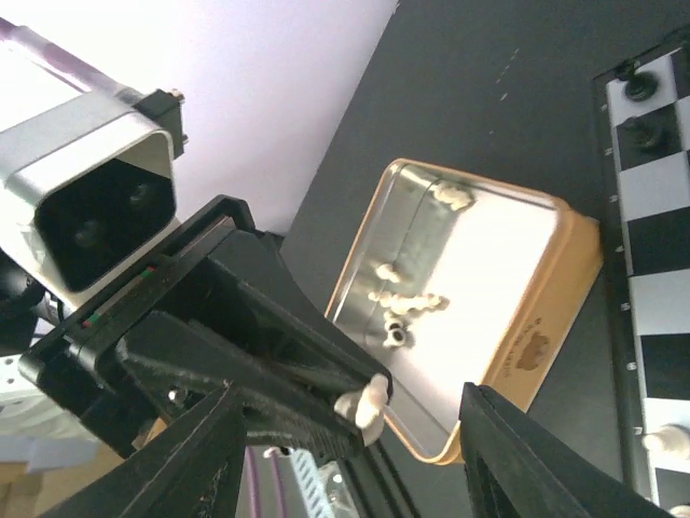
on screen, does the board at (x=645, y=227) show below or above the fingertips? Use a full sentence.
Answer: The board at (x=645, y=227) appears above the fingertips in the picture.
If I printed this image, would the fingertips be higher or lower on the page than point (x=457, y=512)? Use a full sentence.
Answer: The fingertips are higher in the image.
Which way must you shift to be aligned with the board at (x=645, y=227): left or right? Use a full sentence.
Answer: From the hand's current position, the board is to the right.
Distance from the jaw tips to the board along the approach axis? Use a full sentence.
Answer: The approach-axis offset between the TCP and the board is 14.6 centimetres.
